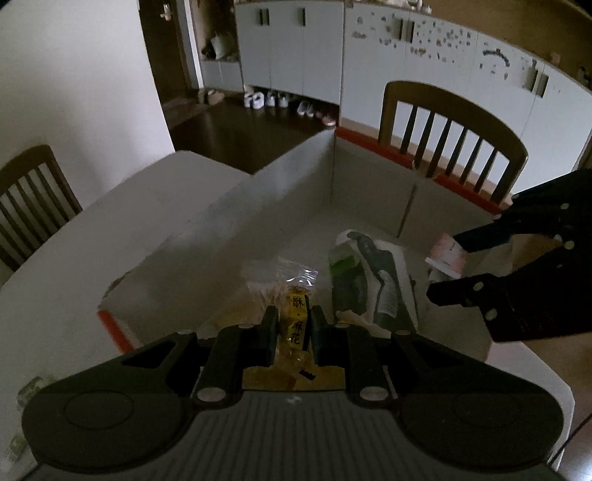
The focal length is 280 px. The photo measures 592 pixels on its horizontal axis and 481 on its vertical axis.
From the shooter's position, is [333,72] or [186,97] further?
[186,97]

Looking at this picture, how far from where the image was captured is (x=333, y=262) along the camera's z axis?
217mm

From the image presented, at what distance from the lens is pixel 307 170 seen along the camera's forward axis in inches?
10.86

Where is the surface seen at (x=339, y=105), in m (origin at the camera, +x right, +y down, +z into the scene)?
(0.336, -1.011, 1.792)

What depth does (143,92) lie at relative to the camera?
889 mm

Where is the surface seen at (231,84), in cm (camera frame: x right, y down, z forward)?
(-59.2, -154.1, 227.0)

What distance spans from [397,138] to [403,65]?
19.82 inches

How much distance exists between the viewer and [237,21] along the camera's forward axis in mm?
1680

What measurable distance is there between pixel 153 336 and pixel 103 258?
0.615 feet

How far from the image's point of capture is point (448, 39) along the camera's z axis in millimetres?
1002

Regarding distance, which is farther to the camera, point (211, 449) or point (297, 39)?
point (297, 39)

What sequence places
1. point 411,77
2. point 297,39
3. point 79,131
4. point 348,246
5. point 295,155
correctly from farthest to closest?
point 297,39 → point 411,77 → point 79,131 → point 295,155 → point 348,246

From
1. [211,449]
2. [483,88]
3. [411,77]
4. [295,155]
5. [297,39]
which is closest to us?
[211,449]

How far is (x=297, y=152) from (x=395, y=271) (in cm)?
13.8

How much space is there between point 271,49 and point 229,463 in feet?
7.614

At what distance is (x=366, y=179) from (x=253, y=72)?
227.6cm

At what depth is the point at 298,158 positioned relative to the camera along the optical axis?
253 mm

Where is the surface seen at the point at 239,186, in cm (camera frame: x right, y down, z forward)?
(-4.3, -4.7, 21.2)

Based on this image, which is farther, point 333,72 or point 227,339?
point 333,72

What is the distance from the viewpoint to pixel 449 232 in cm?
25.2

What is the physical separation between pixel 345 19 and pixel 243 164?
1183mm

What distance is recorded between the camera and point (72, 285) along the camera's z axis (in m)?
0.283

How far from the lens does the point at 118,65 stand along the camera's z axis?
727 mm
